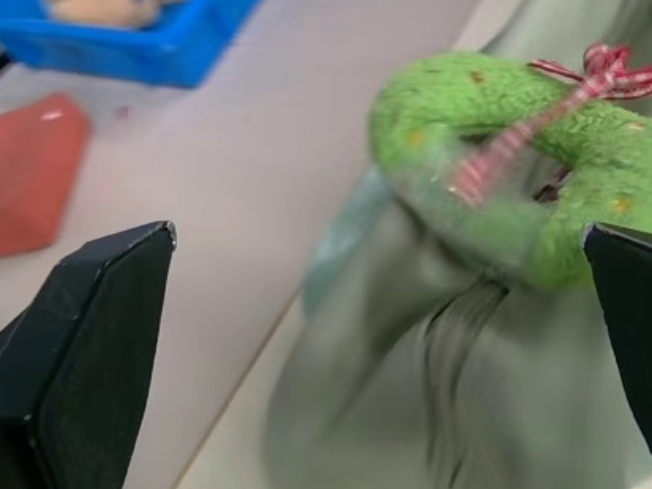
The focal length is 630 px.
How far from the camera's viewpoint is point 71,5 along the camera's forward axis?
0.466 m

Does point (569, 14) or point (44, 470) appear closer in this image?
point (44, 470)

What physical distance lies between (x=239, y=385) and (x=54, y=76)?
35.0 centimetres

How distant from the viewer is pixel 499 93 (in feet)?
0.534

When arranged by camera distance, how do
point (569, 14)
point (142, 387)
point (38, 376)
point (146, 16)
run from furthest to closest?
point (146, 16)
point (569, 14)
point (142, 387)
point (38, 376)

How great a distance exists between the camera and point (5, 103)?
52.7cm

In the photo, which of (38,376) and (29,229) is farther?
(29,229)

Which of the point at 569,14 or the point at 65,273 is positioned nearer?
the point at 65,273

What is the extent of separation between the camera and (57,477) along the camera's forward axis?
64 mm

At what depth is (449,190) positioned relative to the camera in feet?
0.513

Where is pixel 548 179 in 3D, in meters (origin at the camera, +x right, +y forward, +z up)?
(0.057, 0.159, 0.017)

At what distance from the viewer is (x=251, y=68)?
18.07 inches

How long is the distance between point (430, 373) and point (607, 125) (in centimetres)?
7.8

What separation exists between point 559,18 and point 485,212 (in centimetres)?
9.7

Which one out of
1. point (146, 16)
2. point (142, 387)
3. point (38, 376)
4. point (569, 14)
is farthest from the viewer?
point (146, 16)

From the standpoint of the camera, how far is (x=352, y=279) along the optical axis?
18.1cm

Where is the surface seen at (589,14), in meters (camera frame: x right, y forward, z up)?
(0.090, 0.207, 0.079)

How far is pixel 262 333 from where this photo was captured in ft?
1.100

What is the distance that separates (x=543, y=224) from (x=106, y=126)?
40.6 centimetres

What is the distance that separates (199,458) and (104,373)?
252mm

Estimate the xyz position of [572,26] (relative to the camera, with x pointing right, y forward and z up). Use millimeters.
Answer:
(84, 207, 74)

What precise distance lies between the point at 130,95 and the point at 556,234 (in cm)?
41.9

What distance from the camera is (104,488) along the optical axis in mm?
74
